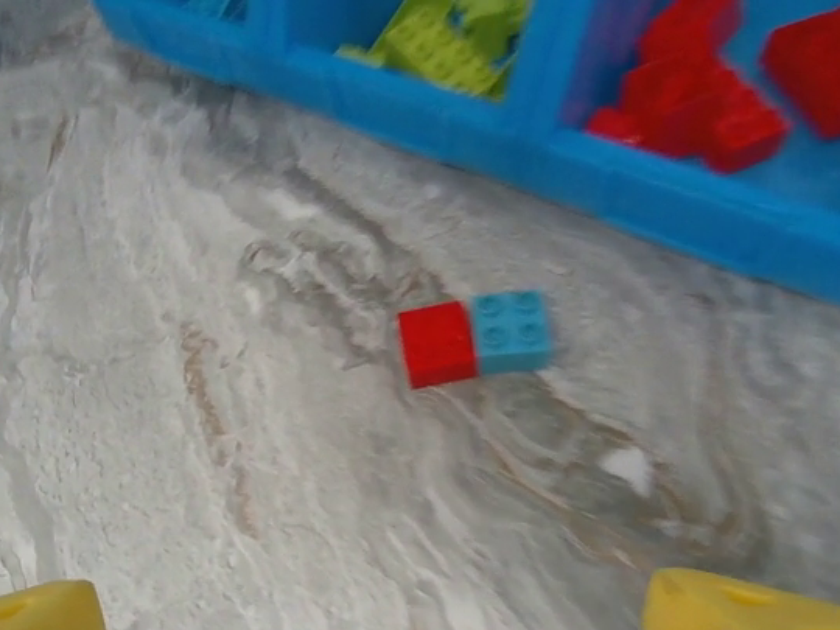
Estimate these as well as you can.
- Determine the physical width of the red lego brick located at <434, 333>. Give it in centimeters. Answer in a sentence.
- Measured across, the red lego brick located at <434, 333> comes to 3.1 centimeters.
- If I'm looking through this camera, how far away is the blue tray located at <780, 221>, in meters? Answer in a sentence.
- The blue tray located at <780, 221> is at a depth of 0.231 meters.
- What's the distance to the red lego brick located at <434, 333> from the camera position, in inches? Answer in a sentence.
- The depth of the red lego brick located at <434, 333> is 10.8 inches.
